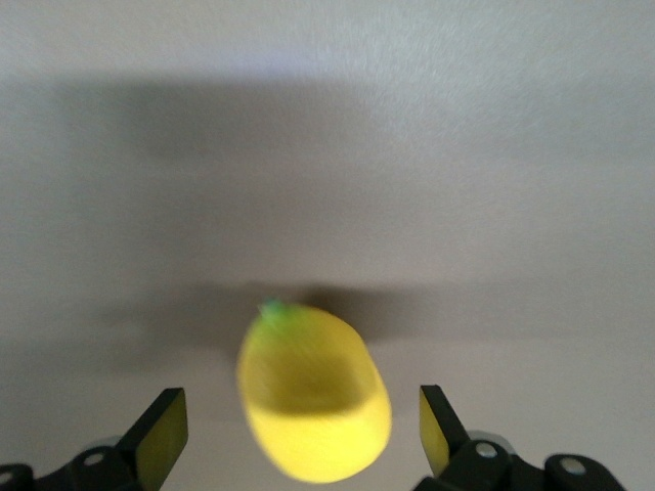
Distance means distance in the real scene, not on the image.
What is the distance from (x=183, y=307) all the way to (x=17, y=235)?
8.1 centimetres

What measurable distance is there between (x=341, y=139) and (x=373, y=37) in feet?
0.136

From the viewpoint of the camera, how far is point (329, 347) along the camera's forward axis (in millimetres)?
161

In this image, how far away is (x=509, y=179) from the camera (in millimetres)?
179

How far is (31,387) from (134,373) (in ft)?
0.187

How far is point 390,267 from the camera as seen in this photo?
194mm

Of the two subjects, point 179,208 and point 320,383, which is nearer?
point 320,383

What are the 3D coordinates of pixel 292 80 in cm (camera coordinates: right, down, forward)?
(-1.5, -6.8, 16.1)

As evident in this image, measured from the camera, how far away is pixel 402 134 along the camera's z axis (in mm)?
170

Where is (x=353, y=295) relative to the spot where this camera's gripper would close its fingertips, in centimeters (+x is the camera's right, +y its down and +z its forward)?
(2.3, -3.6, 3.5)

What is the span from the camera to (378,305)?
0.660 feet

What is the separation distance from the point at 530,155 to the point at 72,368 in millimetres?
252

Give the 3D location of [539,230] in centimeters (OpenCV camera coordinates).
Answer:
(10.1, -0.8, 18.9)

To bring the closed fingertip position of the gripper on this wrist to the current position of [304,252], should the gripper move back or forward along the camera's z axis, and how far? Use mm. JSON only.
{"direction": "forward", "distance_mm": 25}

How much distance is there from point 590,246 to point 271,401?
167mm

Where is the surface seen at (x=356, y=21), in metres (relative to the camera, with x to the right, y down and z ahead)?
(0.010, -0.088, 0.154)

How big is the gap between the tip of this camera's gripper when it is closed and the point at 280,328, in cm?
2.8

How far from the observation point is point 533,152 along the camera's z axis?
6.90 inches

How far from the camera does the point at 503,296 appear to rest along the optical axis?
7.94 inches

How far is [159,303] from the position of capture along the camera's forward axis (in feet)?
0.643

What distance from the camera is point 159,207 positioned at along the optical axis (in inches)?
7.02

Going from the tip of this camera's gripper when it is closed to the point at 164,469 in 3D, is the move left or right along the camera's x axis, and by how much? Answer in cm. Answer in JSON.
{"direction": "left", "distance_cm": 4.4}

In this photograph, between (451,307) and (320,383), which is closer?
(320,383)

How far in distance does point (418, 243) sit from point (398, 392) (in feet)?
0.294

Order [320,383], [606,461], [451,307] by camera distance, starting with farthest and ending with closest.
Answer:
[606,461] → [451,307] → [320,383]

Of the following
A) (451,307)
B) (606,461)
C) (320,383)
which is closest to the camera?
(320,383)

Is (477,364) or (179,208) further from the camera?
(477,364)
